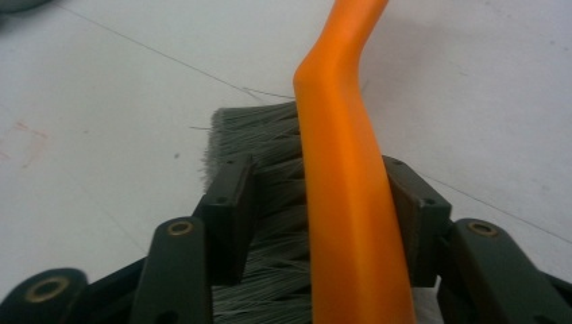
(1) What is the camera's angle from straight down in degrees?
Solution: about 28 deg
